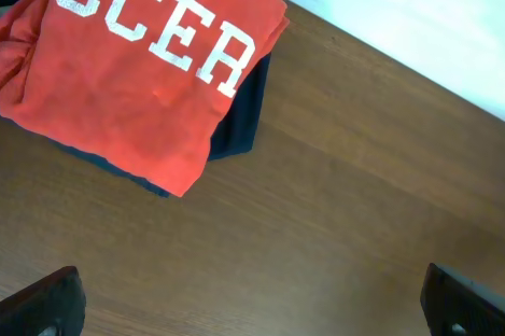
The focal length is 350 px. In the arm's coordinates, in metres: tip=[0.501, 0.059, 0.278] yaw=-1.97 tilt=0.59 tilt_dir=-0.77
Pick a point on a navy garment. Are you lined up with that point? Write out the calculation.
Navy garment: pixel (238, 127)
Going straight down, the gripper lands at: (191, 215)
Error right in the image ≈ 0.046 m
Error up in the image ≈ 0.094 m
Image right, in the arm's axes = (cos(yaw), sin(yaw)) = (cos(-1.97), sin(-1.97)) = (-0.389, -0.921)
Image up, in the arm's axes = (-sin(yaw), cos(yaw)) = (0.921, -0.389)
Move = error right × image right + error up × image up = 0.046 × (-0.389, -0.921) + 0.094 × (0.921, -0.389) = (0.069, -0.079) m
Target = tip + move = (0.501, 0.059) + (0.069, -0.079) = (0.570, -0.020) m
Distance to move = √(0.069² + (-0.079)²) = 0.105 m
Lined up (within 0.02 m)? 0.105 ≥ 0.02, so no
